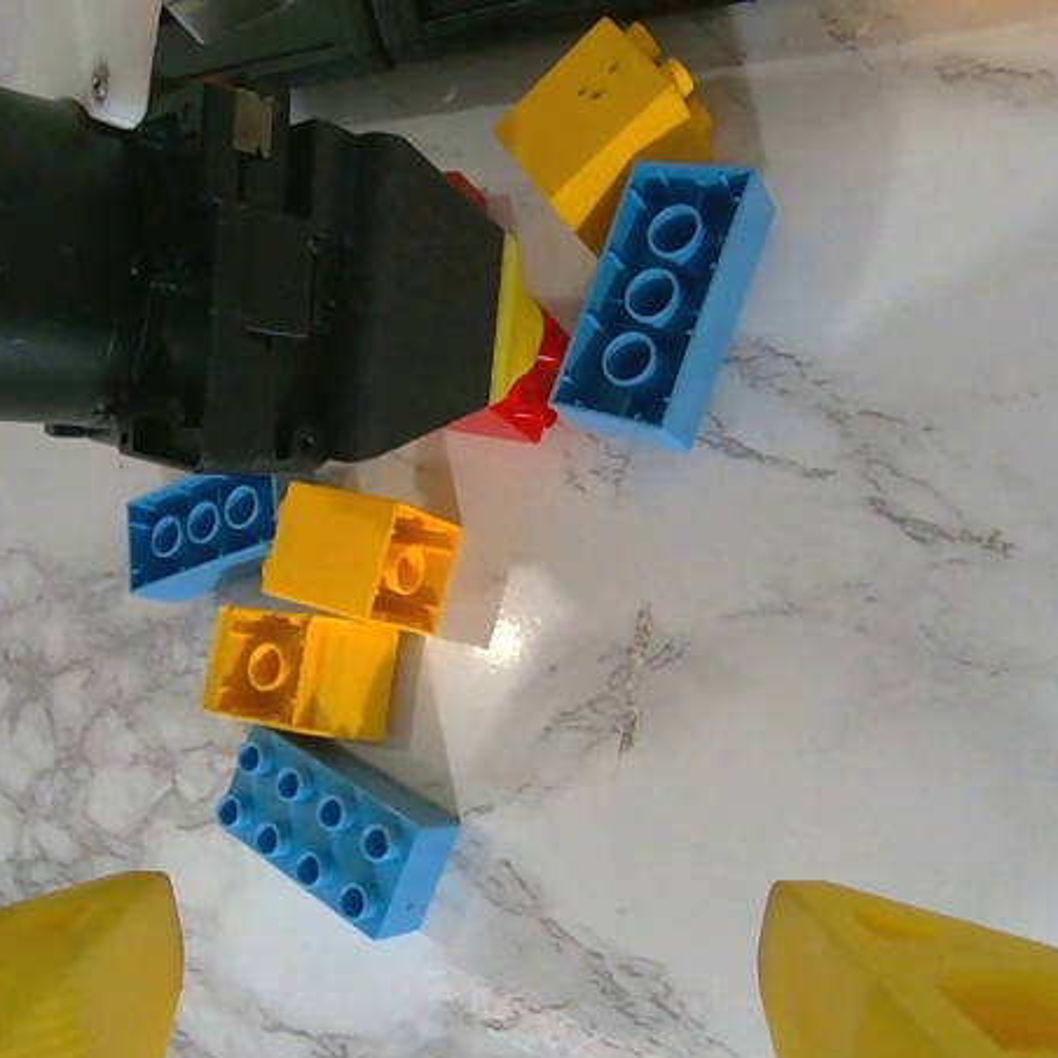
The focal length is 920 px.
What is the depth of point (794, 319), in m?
0.220
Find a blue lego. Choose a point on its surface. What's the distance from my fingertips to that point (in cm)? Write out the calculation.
Where the fingertips would meet: at (471, 924), depth ~ 9.3 cm
Blue lego: at (338, 829), depth ~ 23.2 cm
Forward = object depth - fingertip depth = 23.2 - 9.3 = 13.9 cm
Right of the fingertips ~ -3.3 cm
Down from the fingertips ~ 3.0 cm
Distance = sqrt(forward**2 + right**2 + down**2) = sqrt(13.9**2 + (-3.3)**2 + 3.0**2) = 14.6 cm
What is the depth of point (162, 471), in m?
0.328
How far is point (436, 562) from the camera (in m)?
0.255
